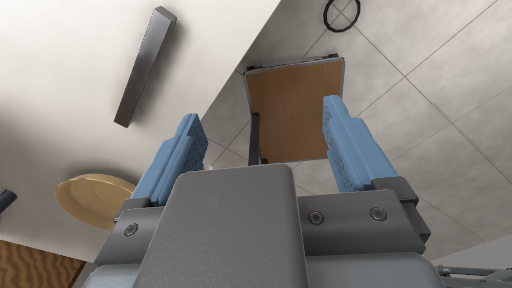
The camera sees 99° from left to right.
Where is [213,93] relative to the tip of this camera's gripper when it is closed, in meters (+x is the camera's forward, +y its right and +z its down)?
(0.299, -0.092, -0.089)

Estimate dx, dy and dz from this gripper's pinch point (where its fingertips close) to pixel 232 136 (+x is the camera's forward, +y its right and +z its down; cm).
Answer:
(157.0, -18.8, -4.3)

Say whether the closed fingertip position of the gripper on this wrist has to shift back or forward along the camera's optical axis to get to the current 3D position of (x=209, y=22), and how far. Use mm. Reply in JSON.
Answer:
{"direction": "forward", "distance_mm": 215}

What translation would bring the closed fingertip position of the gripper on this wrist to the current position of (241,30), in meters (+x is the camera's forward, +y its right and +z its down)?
(0.222, -0.029, -0.180)

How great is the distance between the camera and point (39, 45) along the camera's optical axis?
1.324ft

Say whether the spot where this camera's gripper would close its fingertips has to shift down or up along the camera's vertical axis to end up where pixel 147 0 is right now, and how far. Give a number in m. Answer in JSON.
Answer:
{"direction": "up", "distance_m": 0.216}

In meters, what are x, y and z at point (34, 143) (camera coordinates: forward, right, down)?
(0.557, -0.562, -0.001)

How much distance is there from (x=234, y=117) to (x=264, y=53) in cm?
50.2

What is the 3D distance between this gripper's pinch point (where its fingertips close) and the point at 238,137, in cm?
158.1

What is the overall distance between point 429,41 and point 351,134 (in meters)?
1.596

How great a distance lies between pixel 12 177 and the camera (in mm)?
643

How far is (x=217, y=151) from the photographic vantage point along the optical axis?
183.1cm

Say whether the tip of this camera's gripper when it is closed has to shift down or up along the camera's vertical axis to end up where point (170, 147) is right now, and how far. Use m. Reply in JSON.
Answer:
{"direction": "down", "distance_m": 0.018}

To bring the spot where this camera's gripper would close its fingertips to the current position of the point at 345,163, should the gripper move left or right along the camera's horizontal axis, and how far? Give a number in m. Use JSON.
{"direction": "right", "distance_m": 0.036}

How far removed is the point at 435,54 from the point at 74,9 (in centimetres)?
168.2

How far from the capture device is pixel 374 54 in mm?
1308

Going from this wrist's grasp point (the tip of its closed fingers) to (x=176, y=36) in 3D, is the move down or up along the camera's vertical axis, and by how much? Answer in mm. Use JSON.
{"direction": "up", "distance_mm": 174}

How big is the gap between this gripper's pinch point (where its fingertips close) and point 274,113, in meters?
1.282

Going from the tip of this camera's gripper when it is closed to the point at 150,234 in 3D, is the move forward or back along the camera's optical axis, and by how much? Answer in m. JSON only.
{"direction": "back", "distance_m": 0.086}

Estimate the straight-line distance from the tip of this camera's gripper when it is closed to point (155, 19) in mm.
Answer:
306
